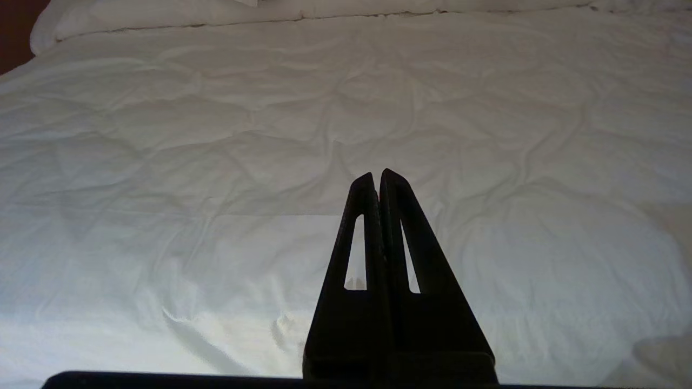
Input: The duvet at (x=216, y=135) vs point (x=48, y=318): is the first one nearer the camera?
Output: nope
